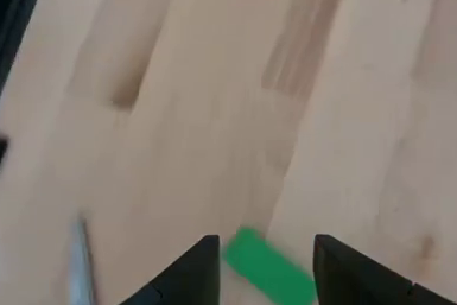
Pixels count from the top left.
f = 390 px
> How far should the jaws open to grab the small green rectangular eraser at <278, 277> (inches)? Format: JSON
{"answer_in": 0.8}
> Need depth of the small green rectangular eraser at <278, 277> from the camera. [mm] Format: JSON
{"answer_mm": 183}
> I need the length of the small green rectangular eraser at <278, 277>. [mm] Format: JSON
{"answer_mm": 48}
